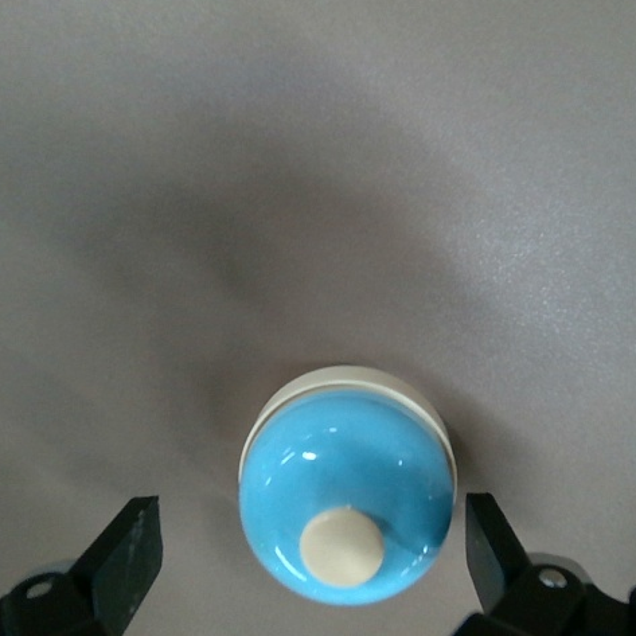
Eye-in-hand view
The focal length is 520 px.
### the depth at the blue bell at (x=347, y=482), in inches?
about 4.8 inches

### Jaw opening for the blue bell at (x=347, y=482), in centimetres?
about 5.6 centimetres

